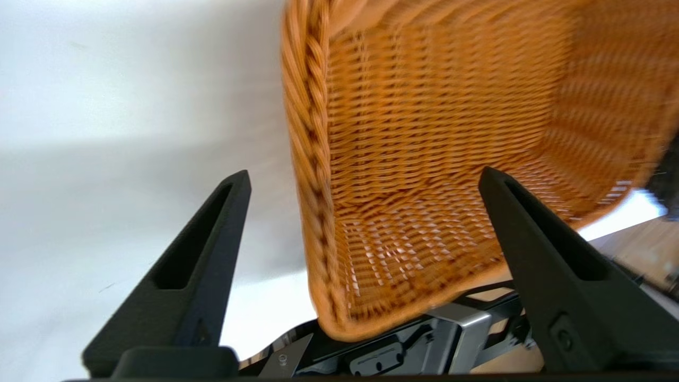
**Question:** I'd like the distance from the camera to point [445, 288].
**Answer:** I'd say 22.2 cm.

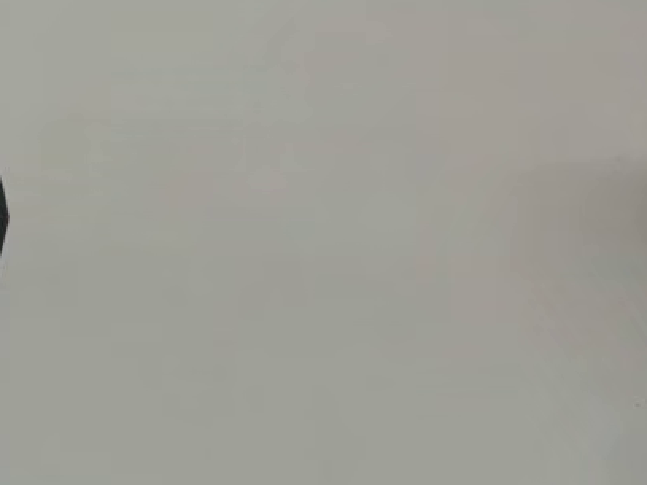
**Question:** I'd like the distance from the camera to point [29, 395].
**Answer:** I'd say 35.8 cm.

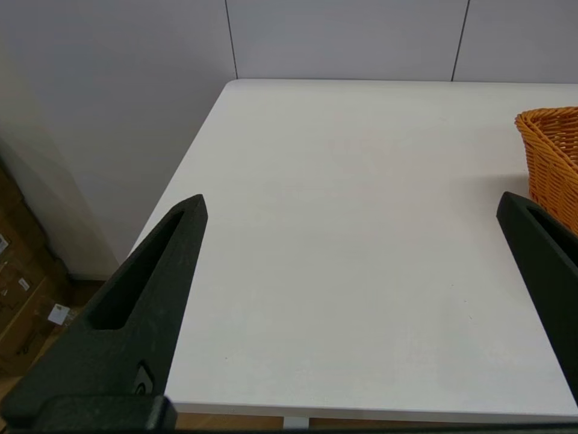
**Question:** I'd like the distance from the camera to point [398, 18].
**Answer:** I'd say 65.5 cm.

